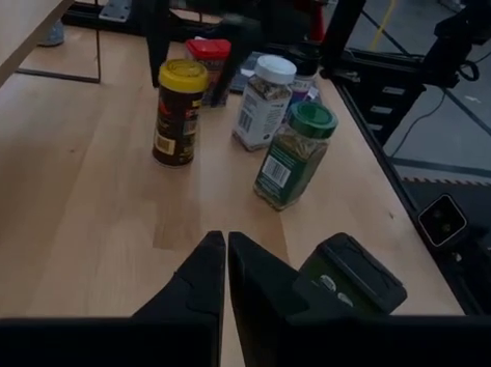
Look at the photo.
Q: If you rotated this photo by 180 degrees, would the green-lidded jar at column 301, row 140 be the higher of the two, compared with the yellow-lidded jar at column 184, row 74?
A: Yes
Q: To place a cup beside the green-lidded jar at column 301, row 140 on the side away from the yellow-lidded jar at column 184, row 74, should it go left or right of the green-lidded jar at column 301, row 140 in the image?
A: Right
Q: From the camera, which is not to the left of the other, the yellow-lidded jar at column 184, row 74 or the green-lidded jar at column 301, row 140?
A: The green-lidded jar
